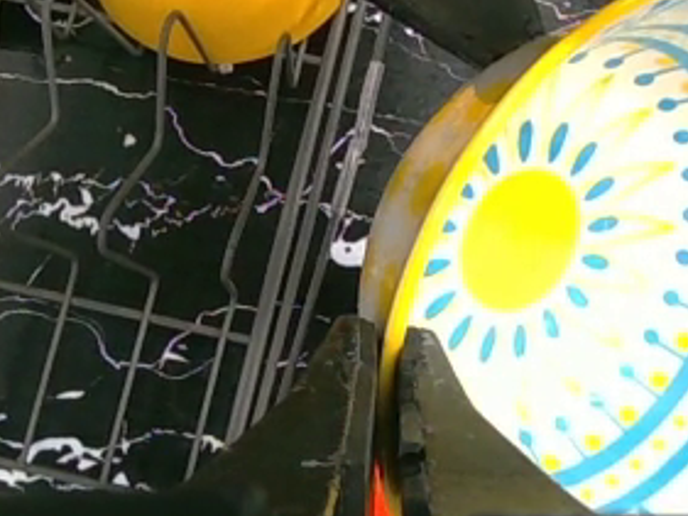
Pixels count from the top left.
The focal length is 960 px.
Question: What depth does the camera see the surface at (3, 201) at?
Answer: 39 cm

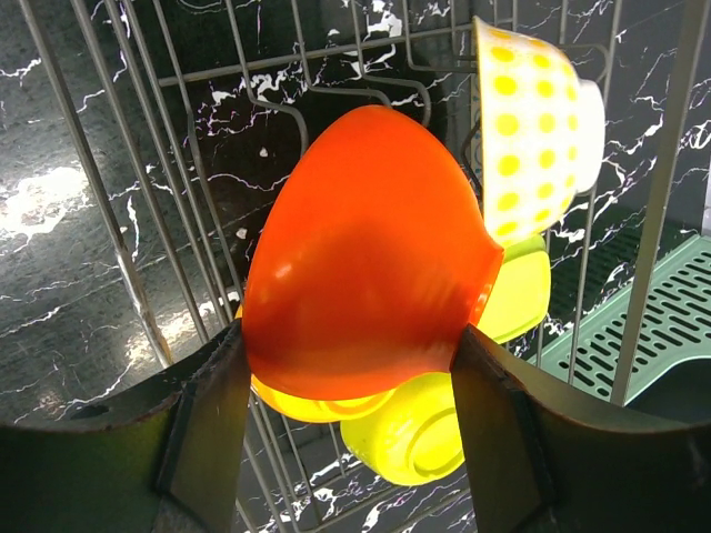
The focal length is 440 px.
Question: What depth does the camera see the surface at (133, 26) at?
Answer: 20 cm

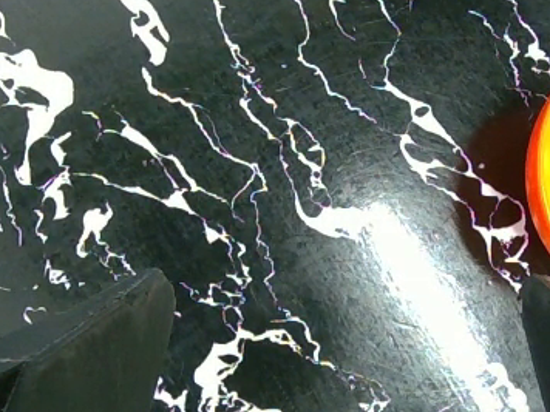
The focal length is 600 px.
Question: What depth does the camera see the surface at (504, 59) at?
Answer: 28 cm

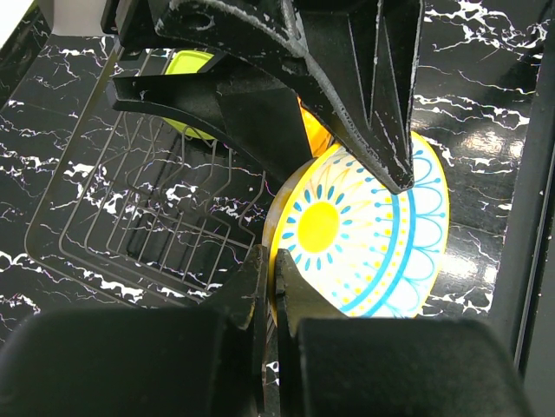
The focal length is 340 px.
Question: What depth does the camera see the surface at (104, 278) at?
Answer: 42 cm

